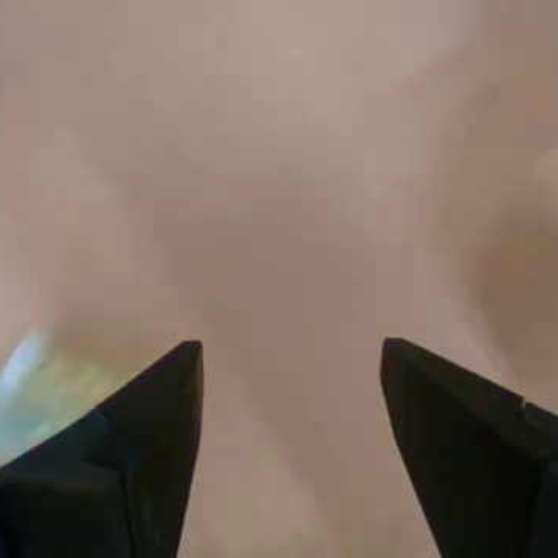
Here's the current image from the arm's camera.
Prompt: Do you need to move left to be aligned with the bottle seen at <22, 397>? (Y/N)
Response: Y

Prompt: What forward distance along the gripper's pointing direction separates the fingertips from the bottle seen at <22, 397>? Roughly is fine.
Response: 0.08 meters more.

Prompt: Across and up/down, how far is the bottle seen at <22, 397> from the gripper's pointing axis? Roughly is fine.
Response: It's 0.10 meters left and 0.06 meters down.

